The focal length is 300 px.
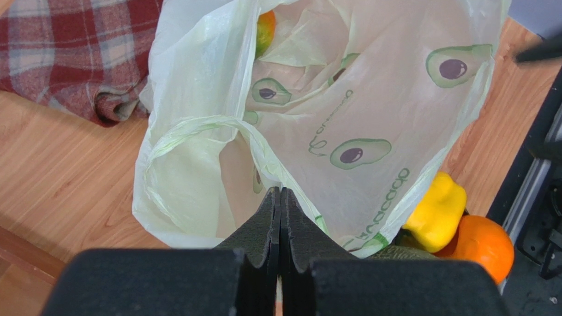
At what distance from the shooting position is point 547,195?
0.41 meters

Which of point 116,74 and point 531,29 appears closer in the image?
point 116,74

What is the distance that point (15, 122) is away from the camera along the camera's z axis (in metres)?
0.36

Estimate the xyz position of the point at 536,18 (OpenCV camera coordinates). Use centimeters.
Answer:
(43.1, -23.6, 49.9)

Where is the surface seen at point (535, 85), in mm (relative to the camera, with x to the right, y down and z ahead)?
(403, -115, 468)

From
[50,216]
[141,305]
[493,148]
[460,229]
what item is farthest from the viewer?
[493,148]

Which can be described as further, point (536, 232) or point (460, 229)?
point (536, 232)

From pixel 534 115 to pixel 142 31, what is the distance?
1.891ft

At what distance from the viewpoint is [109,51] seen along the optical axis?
37.0 centimetres

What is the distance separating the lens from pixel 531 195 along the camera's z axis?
1.363ft

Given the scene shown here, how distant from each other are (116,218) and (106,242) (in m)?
0.03

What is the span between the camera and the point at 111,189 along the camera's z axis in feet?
1.15

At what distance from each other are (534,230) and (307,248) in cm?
46.6

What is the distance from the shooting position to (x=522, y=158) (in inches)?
17.13

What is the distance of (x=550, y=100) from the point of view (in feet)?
1.55

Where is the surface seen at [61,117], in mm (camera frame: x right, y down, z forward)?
(-269, -50, 365)

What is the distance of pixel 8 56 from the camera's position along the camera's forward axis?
1.105ft

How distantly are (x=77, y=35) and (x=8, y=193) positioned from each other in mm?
203

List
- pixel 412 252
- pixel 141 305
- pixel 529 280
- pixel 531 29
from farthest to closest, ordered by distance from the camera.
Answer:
pixel 531 29
pixel 529 280
pixel 412 252
pixel 141 305

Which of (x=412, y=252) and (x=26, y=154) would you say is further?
(x=26, y=154)

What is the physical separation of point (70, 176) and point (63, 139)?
47 mm

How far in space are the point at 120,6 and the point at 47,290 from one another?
34.5 cm

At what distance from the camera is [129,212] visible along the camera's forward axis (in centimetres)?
34.7
